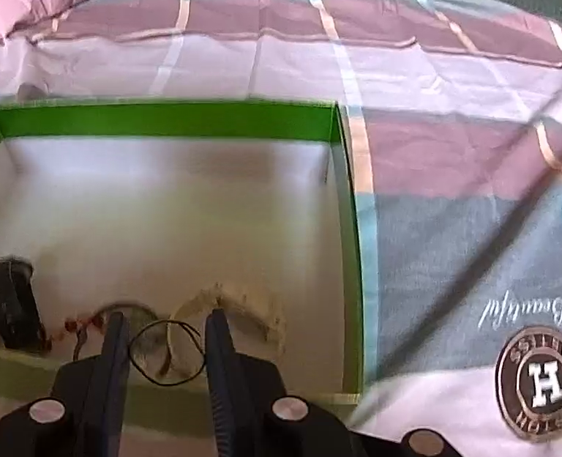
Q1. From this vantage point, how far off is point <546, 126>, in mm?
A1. 424

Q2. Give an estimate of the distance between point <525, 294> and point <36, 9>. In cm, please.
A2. 72.5

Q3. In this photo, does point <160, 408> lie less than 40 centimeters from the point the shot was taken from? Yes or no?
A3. Yes

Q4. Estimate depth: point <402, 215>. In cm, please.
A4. 33.3

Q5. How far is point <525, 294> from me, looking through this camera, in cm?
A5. 28.7

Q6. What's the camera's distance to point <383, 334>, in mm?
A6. 267

